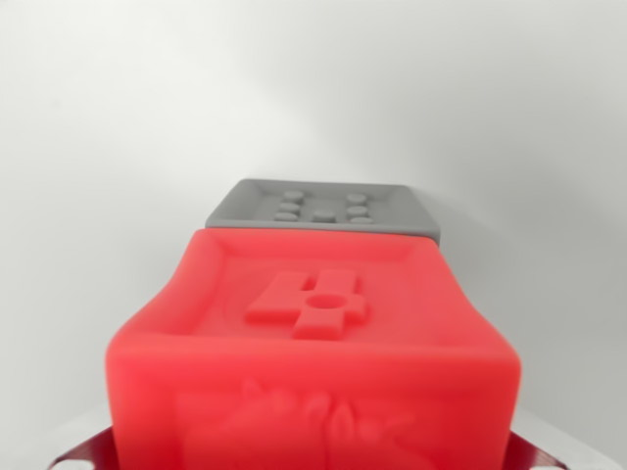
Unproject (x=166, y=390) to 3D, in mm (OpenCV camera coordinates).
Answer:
(-22, 22, 70)

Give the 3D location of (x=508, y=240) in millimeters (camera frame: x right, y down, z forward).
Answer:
(63, 1, 168)

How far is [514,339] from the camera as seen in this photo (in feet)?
0.585

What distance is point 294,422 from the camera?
2.83 inches

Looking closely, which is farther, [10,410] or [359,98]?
[10,410]

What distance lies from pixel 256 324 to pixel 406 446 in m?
0.029

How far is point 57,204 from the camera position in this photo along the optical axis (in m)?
0.167

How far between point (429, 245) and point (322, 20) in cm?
8.2

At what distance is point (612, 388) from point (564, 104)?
0.106 meters

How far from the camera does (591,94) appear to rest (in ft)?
0.508

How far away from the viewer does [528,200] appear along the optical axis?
164mm

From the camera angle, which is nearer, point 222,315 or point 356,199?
point 222,315

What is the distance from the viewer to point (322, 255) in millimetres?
107

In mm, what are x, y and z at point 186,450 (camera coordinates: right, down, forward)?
(-20, 32, 74)

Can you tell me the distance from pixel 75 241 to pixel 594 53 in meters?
0.177

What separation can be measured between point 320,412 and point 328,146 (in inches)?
4.11

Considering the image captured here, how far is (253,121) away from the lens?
0.158 meters

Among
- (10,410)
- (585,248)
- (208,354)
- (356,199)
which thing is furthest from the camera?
(10,410)

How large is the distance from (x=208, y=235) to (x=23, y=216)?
99 mm

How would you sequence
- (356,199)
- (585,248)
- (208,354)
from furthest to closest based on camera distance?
(585,248) → (356,199) → (208,354)

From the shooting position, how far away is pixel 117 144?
16.1 centimetres

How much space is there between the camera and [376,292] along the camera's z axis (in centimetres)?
9.4
